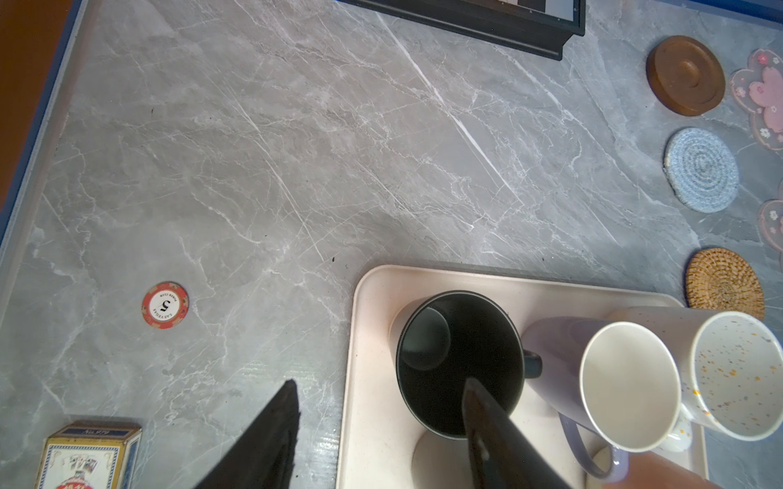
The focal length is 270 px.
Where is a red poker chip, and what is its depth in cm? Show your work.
Location: (164, 304)
Endpoints: (155, 285), (175, 325)
Size in pixels = sqrt((175 - 155)^2 + (325 - 285)^2) = 45 px
Real size ≈ 4.0 cm
Depth = focal length * real size / size in pixels = 270 * 4.0 / 45 = 24.0 cm
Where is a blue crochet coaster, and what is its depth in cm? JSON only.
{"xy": [700, 164], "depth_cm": 35.4}
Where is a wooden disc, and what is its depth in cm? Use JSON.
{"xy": [686, 78], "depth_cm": 37.5}
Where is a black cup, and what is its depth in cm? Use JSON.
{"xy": [455, 340], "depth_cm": 27.0}
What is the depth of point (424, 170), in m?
0.316
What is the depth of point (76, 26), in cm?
30.9
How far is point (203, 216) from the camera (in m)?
0.279
